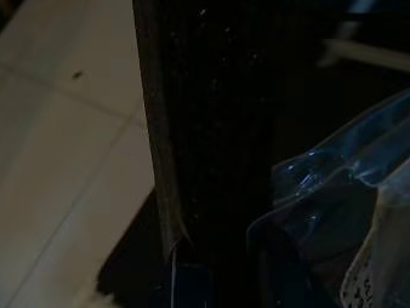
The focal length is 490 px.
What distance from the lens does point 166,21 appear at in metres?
0.08

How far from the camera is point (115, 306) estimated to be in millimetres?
846

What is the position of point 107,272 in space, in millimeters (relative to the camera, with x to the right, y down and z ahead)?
(-177, 214, 880)

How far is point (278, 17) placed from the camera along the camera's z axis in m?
0.08

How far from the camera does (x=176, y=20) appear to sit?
8.0cm

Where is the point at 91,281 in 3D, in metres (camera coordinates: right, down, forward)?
(-0.212, 0.239, 0.907)

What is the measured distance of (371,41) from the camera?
88.8 centimetres

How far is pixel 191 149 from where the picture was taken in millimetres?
88

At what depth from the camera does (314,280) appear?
85mm

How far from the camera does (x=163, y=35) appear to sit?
3.18 inches

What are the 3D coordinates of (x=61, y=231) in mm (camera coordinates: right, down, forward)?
(-307, 164, 1035)

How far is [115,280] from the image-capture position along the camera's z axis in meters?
0.86
